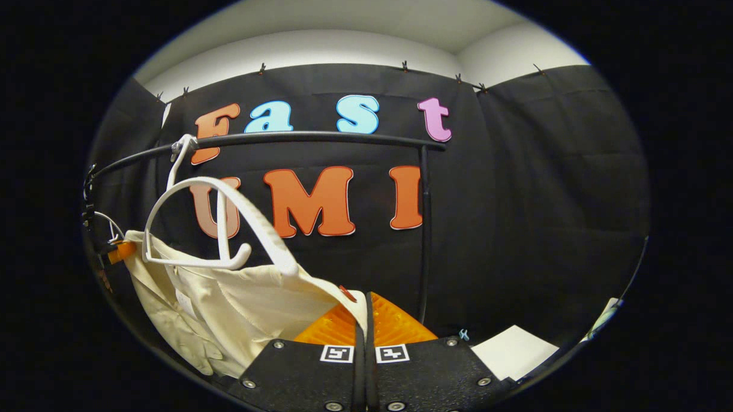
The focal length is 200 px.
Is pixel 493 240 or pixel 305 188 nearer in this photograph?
pixel 305 188

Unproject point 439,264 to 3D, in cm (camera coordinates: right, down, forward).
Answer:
(37.1, 33.3, 88.1)

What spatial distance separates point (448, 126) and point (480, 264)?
90.1 cm

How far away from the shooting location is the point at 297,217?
2.462ft

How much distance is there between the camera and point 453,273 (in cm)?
90.6

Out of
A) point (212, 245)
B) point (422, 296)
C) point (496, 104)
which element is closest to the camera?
point (422, 296)

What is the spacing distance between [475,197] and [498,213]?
0.21 m

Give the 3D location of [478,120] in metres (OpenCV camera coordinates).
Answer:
(0.690, -0.590, 0.917)

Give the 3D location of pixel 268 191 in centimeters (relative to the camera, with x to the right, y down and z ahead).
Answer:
(-43.1, -7.3, 76.4)

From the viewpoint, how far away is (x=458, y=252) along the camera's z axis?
901 mm

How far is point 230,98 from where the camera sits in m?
0.66

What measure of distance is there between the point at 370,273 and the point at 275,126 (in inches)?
34.22

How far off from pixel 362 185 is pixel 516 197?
84.3 centimetres

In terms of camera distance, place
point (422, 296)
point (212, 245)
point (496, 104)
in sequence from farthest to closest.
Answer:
point (496, 104)
point (212, 245)
point (422, 296)

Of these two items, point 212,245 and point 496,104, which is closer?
point 212,245

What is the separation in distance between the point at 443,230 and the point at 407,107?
70.6 centimetres

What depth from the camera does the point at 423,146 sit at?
0.32 m

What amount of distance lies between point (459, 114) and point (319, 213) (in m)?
0.96

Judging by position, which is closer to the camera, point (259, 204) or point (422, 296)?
point (422, 296)

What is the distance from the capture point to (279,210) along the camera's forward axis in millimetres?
737

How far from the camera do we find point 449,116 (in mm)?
865

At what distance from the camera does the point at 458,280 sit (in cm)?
92.1

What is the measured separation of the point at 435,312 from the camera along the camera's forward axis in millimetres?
920
